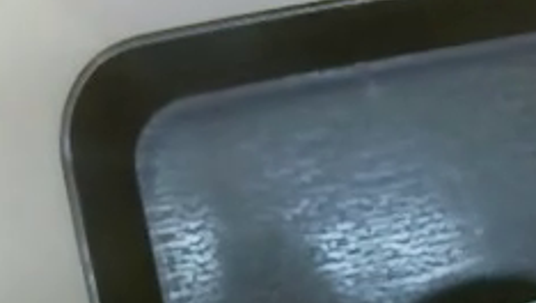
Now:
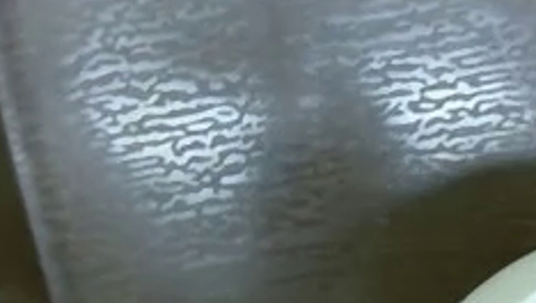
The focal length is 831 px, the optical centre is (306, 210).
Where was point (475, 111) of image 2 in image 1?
[446, 235]
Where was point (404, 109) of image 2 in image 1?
[401, 232]
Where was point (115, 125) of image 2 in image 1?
[216, 246]
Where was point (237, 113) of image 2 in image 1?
[294, 239]
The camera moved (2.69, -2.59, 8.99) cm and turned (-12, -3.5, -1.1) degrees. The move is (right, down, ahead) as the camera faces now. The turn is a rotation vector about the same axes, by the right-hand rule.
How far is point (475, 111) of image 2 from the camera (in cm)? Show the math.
Same point in image 1: (446, 235)
Lens distortion: small
Without the rotation = (446, 235) rotated by (12, 3.5, 1.1) degrees = (503, 62)
Parallax in y = 62 - 111 = -49 px
Pixels from centre = 62 - 210 = -148 px
Depth = (focal length * move down - pixels from centre * move ahead) / parallax = (831 * (-2.59) - (-148) * 8.99) / (-49) = (-2152.29 - (-1330.52)) / (-49) = -821.77 / (-49) = 16.8 cm
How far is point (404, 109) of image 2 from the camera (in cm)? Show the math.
Same point in image 1: (401, 232)
Lens distortion: small
Without the rotation = (401, 232) rotated by (12, 3.5, 1.1) degrees = (456, 58)
Parallax in x = 456 - 404 = 52 px
Pixels from centre = 456 - 306 = 150 px
Depth = (focal length * move right - pixels from centre * move ahead) / parallax = (831 * 2.69 - 150 * 8.99) / 52 = (2235.39 - 1348.5) / 52 = 886.89 / 52 = 17.1 cm
